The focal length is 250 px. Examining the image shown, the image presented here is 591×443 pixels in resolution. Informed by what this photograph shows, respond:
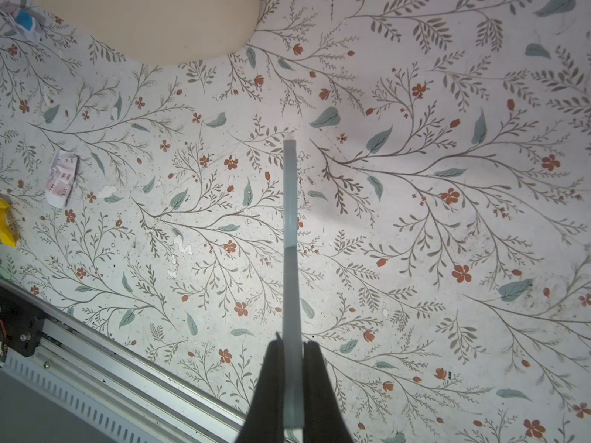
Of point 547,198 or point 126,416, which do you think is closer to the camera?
point 547,198

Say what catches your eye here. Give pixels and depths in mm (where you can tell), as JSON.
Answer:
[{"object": "pale pink scrap", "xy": [62, 178], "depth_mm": 336}, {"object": "brush", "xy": [290, 230]}]

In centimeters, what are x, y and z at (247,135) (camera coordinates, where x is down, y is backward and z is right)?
(-9.6, -29.2, -5.7)

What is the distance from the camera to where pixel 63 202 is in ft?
1.130

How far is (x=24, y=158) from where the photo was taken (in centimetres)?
36.2

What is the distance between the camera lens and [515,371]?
255 mm

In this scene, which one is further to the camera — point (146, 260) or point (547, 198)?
point (146, 260)

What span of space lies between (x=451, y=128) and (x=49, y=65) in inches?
20.53

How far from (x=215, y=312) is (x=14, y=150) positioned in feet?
1.243

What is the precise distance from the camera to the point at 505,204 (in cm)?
24.5

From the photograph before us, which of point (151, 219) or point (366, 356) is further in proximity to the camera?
point (151, 219)

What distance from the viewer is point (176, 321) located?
33.0cm

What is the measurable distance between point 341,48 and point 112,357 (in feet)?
1.585

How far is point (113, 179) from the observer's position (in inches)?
13.12

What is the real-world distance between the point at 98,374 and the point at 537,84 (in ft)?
2.051

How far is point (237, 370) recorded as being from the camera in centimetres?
31.9

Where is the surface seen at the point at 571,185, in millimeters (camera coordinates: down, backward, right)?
(-32, -233, 260)

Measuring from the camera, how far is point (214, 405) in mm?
329
